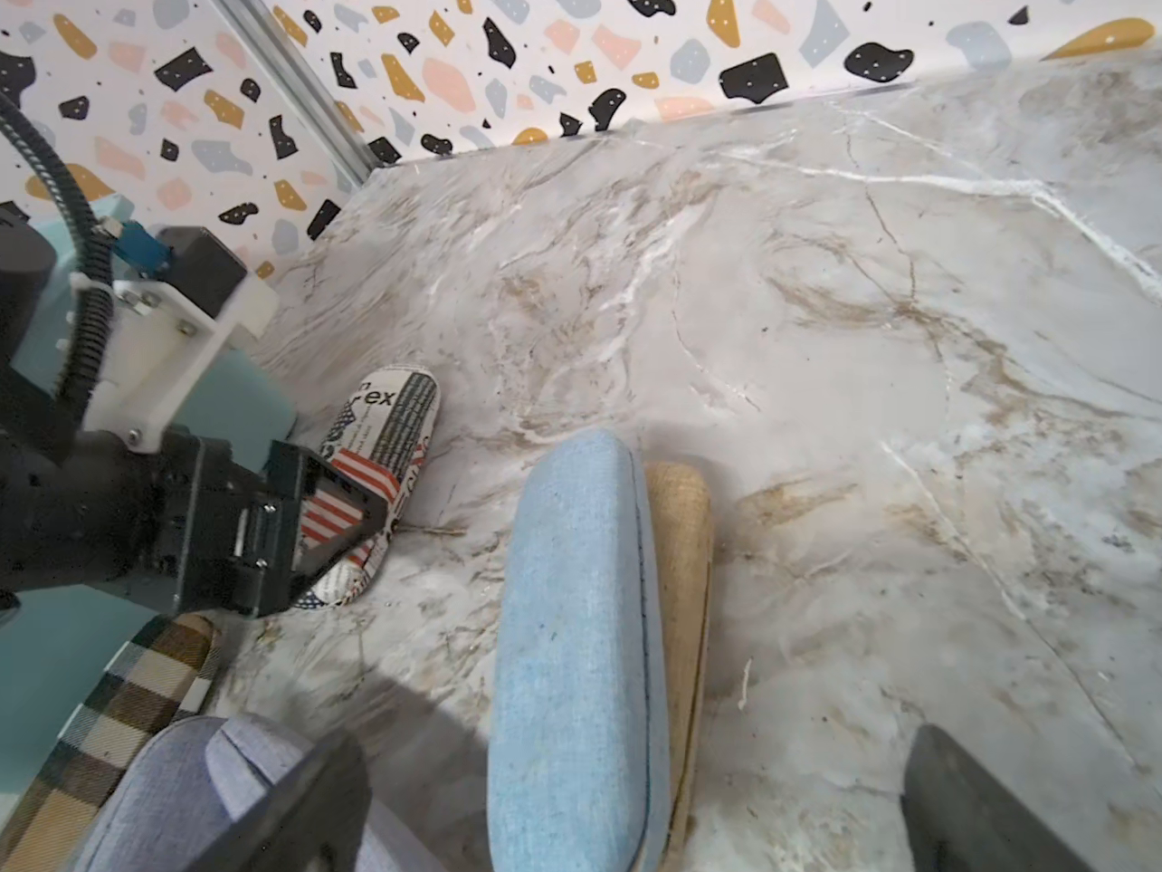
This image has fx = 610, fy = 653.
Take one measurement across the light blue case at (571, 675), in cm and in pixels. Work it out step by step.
Real span ≈ 6.1 cm
Edges: (496, 675), (664, 675)
Apparent span = 664 - 496 = 168 px
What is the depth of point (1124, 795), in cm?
18.2
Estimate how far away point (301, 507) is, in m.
0.257
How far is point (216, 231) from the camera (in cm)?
67.3
